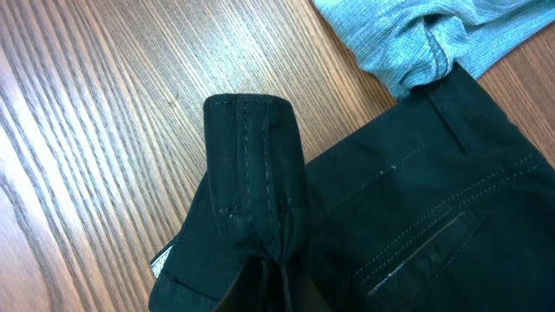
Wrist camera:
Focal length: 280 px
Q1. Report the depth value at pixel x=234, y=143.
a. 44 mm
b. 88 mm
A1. b. 88 mm

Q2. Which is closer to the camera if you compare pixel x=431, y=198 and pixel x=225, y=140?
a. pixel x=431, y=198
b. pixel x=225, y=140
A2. b. pixel x=225, y=140

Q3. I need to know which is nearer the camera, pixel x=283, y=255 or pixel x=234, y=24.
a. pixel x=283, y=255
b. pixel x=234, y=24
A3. a. pixel x=283, y=255

